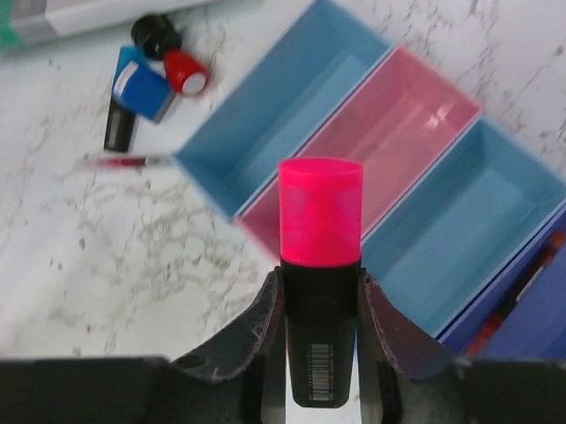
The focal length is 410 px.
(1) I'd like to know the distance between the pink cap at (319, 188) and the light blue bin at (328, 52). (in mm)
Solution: 265 mm.
